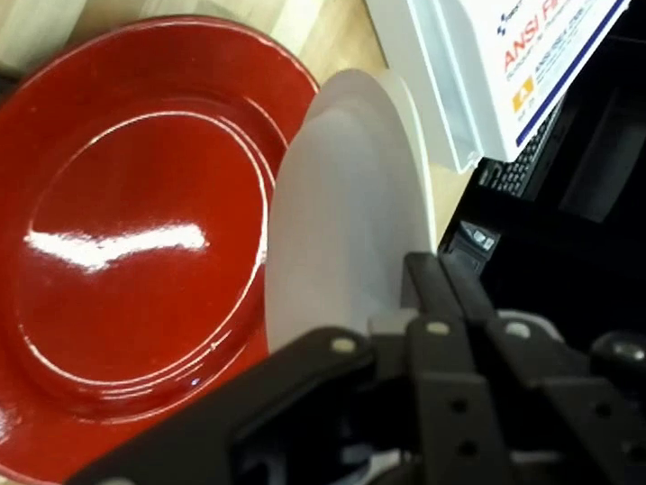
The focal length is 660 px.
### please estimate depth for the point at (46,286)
Around 0.317 m

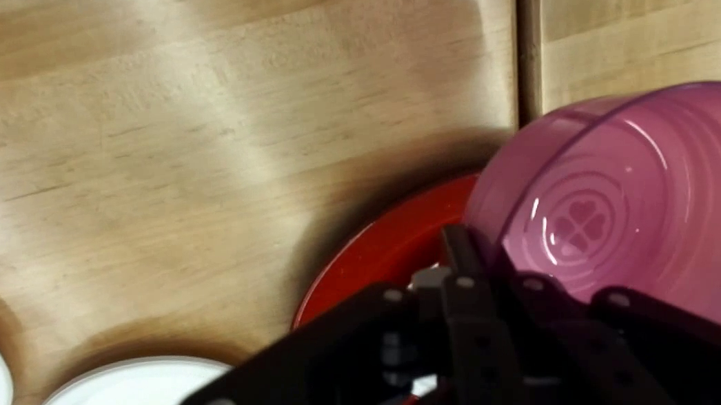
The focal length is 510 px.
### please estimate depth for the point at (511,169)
Around 0.159 m

